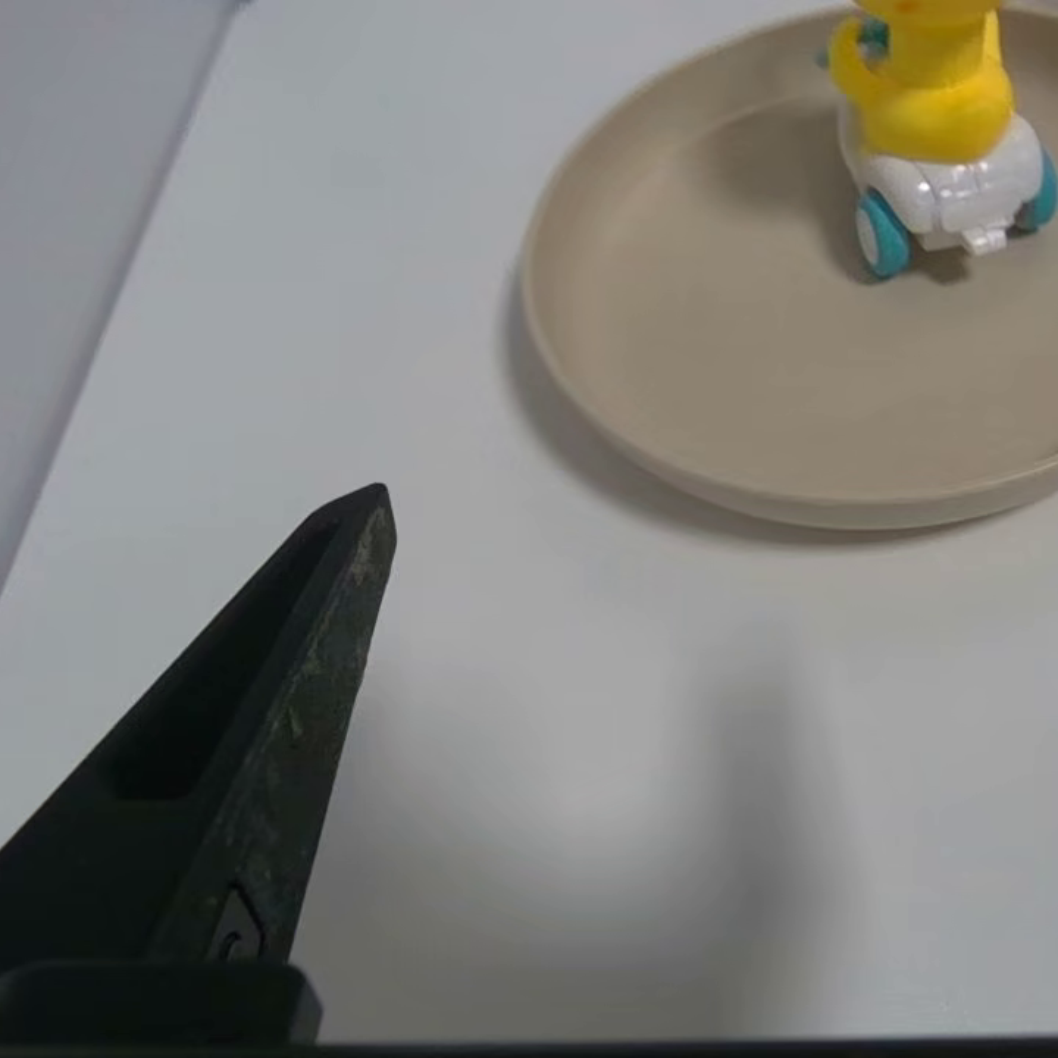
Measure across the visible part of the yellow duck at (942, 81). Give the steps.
Actual size: about 5.0 cm
Opposite edges: (833, 81), (1008, 81)
Size in the image = 1008 - 833 = 175 px
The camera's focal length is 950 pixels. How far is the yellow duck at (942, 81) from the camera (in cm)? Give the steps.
Depth = focal length * actual size / size in the image = 950 * 5.0 / 175 = 27.1 cm
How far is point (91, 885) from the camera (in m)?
0.066
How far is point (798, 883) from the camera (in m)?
0.210
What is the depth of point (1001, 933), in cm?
19.7
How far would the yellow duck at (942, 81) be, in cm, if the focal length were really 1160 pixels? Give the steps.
Depth = focal length * actual size / size in the image = 1160 * 5.0 / 175 = 33.1 cm
